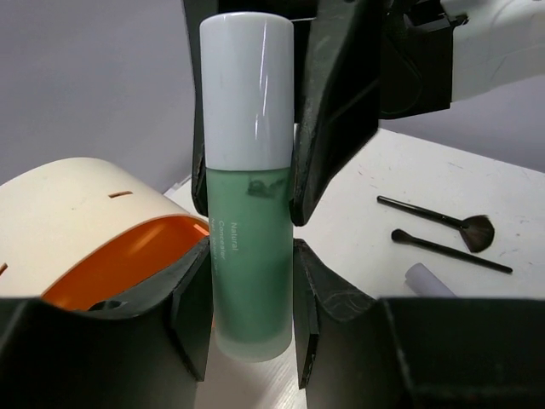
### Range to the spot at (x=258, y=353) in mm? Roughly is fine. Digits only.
129

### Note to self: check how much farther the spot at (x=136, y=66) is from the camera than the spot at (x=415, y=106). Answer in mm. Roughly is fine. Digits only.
318

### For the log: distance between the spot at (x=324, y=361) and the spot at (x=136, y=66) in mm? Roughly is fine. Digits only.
589

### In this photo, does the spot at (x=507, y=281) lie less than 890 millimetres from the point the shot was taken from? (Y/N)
Y

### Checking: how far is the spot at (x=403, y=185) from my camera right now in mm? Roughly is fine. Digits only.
629

